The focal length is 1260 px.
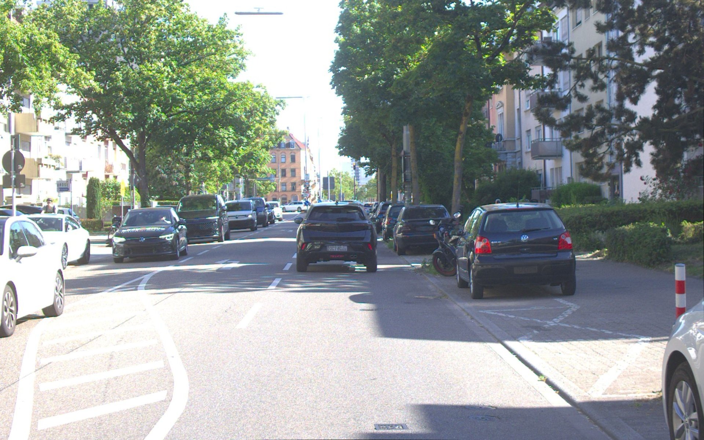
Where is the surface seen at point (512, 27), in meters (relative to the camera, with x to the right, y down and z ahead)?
(3.37, -3.89, 26.09)

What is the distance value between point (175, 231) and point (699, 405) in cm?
2877

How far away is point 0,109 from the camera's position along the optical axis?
1178 inches

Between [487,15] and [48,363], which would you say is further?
[487,15]

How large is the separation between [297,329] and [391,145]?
52.4 meters

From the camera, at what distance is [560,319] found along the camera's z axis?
52.1 ft

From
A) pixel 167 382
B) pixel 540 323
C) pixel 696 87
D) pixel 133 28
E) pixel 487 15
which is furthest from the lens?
pixel 133 28

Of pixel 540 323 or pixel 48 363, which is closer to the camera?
pixel 48 363

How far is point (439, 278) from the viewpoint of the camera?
24847 mm

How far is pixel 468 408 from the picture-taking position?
30.7 ft

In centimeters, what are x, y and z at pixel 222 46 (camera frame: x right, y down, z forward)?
(-552, -727, 5456)

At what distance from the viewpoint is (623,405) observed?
9.25 m

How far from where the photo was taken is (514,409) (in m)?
9.32

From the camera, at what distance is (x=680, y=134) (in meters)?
27.1

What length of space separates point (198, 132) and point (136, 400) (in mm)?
45233

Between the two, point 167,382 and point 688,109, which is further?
point 688,109

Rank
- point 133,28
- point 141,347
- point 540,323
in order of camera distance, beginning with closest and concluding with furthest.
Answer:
point 141,347 < point 540,323 < point 133,28

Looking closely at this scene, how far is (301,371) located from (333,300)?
8.09 metres

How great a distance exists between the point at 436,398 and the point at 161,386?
232 centimetres

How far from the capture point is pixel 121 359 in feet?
40.0

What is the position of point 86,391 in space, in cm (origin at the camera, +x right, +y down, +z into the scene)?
(-212, 141, 1014)

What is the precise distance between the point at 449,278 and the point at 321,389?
14726 mm

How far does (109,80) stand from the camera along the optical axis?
55.3 m
